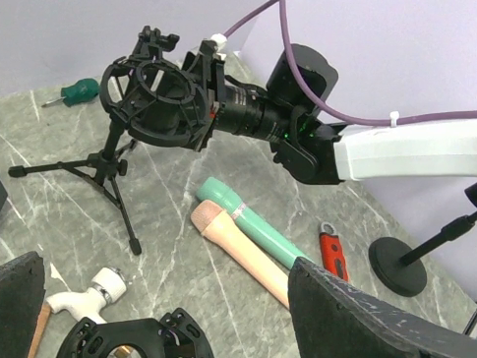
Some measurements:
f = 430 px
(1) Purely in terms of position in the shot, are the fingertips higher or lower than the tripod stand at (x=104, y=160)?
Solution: The fingertips are lower in the shot.
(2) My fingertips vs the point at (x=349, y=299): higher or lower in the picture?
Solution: The fingertips are higher in the picture.
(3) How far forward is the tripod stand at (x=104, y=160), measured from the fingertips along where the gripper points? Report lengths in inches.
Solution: 11.8 in ahead.
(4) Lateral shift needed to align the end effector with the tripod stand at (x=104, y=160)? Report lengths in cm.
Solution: About 9.3 cm to the left, I think.
